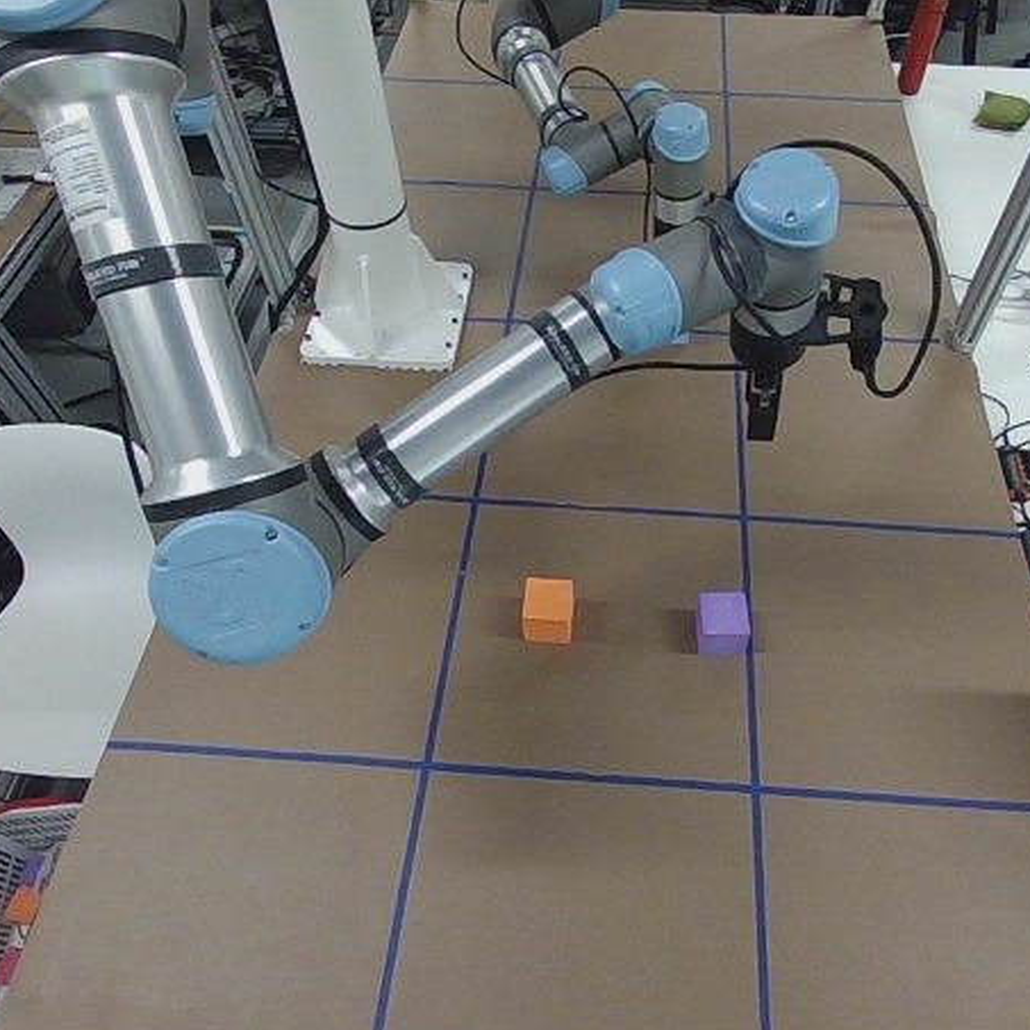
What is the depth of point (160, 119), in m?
0.557
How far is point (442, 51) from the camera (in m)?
2.023
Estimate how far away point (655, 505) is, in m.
1.244
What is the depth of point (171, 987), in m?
0.882
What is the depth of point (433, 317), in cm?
145.3
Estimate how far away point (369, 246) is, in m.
1.300
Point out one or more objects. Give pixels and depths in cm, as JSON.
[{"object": "green cloth bag", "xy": [999, 110], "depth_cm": 201.8}, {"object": "red fire extinguisher", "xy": [924, 30], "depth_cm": 200.5}]
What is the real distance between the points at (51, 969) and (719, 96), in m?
1.972
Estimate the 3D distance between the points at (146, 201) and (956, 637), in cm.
102.9
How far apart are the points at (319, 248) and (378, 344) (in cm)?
17.9
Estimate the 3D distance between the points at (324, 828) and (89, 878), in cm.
25.9
